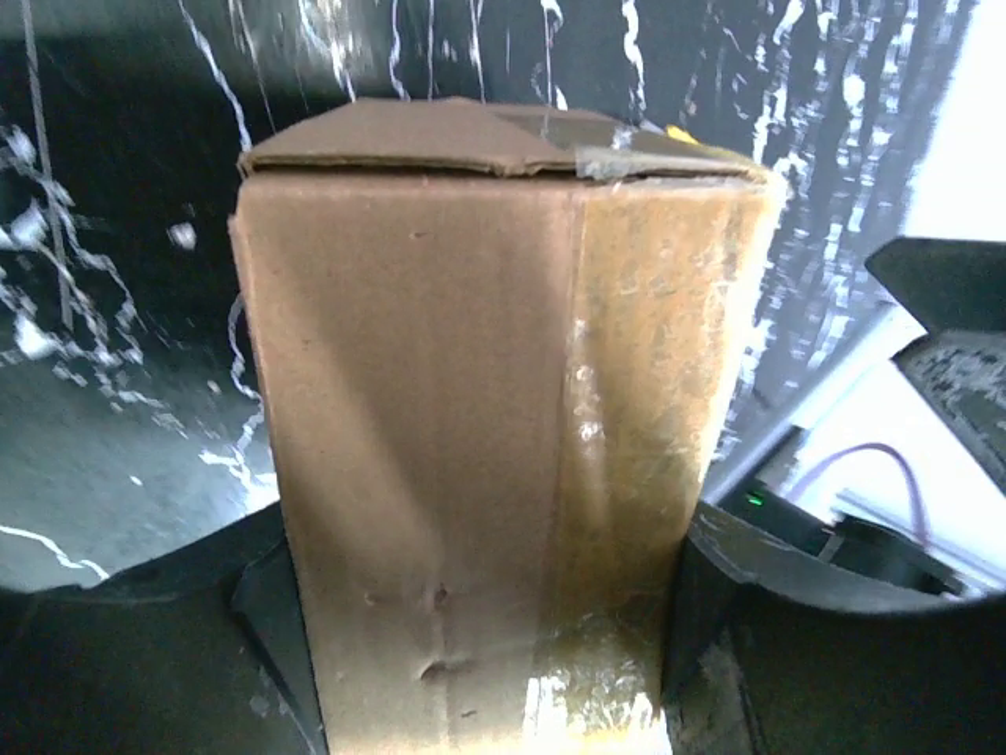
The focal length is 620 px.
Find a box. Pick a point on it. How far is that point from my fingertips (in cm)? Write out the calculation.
Where the fingertips would meet: at (497, 463), depth ≈ 14.9 cm
Box: at (500, 298), depth ≈ 7.1 cm
Ahead = object depth - fingertip depth = 7.1 - 14.9 = -7.8 cm
Right of the fingertips ≈ 0.1 cm
Down from the fingertips ≈ -2.9 cm
Distance = √(ahead² + right² + down²) = √((-7.8)² + 0.1² + (-2.9)²) = 8.3 cm
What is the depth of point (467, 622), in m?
0.095
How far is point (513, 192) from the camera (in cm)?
6.6
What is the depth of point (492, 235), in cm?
6.7
